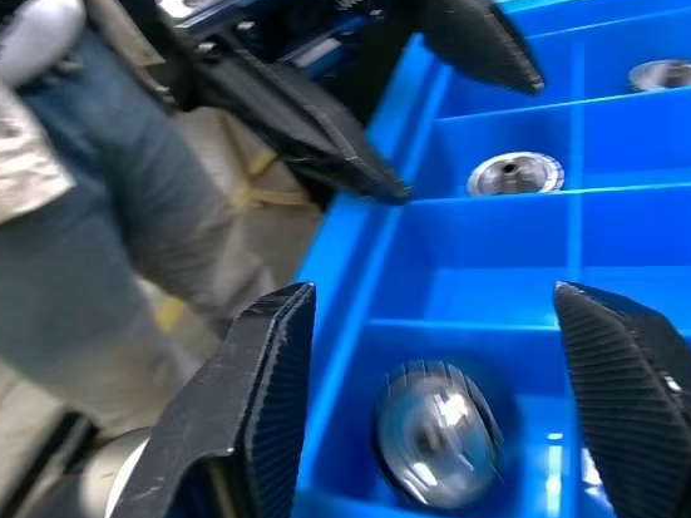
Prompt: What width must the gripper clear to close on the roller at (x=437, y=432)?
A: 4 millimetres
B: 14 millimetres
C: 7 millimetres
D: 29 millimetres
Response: D: 29 millimetres

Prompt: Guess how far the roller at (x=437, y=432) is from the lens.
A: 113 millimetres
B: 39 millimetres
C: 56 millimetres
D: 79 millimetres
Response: A: 113 millimetres

